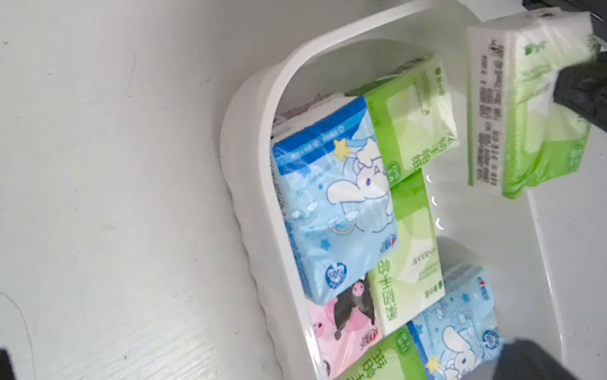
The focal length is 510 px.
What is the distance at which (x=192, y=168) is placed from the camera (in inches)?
10.33

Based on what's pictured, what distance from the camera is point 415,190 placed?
30.7 centimetres

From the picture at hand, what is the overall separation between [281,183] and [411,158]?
0.105 metres

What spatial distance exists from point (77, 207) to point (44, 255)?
2.3 cm

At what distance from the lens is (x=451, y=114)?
0.313m

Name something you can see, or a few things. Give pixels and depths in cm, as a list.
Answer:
- green-and-white packet (524, 109): 22.4 cm

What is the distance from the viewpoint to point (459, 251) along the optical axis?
0.364m

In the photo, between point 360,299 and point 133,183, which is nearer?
point 133,183

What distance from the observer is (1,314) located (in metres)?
0.220

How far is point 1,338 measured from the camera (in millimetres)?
221

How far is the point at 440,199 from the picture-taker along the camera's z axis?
1.185ft

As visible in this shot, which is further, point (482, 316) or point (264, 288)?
point (482, 316)

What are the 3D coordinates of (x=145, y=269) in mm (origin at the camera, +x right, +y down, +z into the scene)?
(-77, 34, 254)

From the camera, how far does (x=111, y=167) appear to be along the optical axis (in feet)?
0.783

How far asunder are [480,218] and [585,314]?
0.635 ft

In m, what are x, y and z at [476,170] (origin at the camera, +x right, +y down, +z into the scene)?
(0.081, -0.011, 0.256)

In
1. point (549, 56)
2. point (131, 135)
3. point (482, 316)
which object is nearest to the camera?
point (549, 56)
